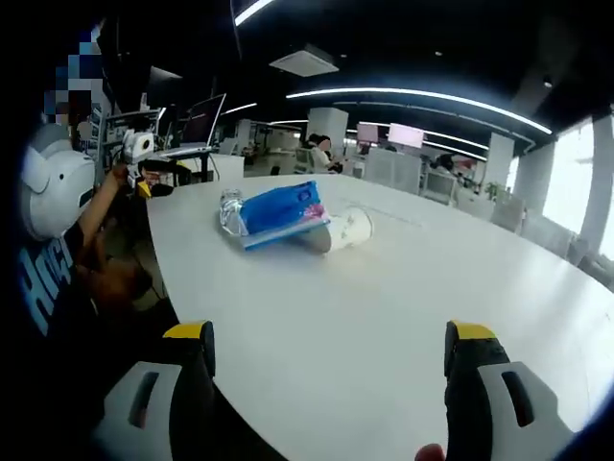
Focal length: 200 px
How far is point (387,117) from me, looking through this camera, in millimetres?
4669 millimetres
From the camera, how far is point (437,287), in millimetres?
279 millimetres
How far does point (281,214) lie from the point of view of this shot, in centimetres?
29.3 centimetres
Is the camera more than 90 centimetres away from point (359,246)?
no
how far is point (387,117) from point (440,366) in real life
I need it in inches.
226.5 inches
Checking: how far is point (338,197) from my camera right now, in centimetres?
71.9 centimetres
